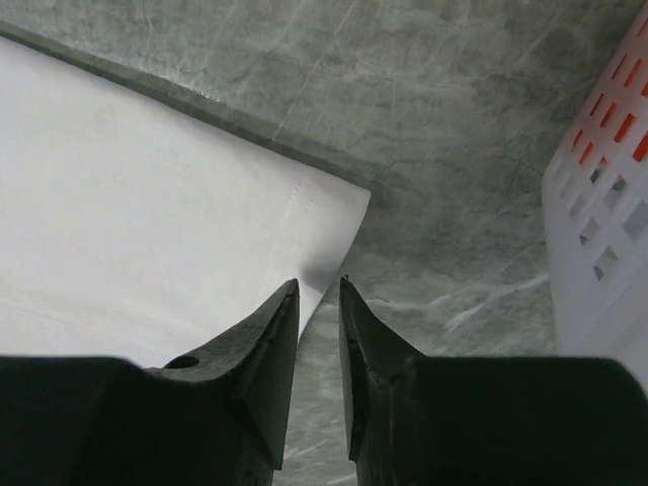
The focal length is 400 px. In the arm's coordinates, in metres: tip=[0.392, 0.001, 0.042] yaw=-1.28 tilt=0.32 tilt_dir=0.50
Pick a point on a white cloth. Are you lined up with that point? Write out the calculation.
White cloth: at (152, 227)
Where the gripper would land: (324, 250)
Error right in the picture ≈ -0.073 m
Error up in the picture ≈ 0.010 m
Picture right, in the arm's axes = (cos(yaw), sin(yaw)) = (cos(-1.28), sin(-1.28)) = (0.287, -0.958)
Picture up, in the arm's axes = (-sin(yaw), cos(yaw)) = (0.958, 0.287)
Move = error right · picture right + error up · picture up = -0.073 · (0.287, -0.958) + 0.010 · (0.958, 0.287) = (-0.011, 0.073) m
Goal = tip + move = (0.392, 0.001) + (-0.011, 0.073) = (0.381, 0.074) m
Distance to move = √((-0.011)² + 0.073²) = 0.074 m
Lined up (within 0.02 m)? 0.074 ≥ 0.02, so no
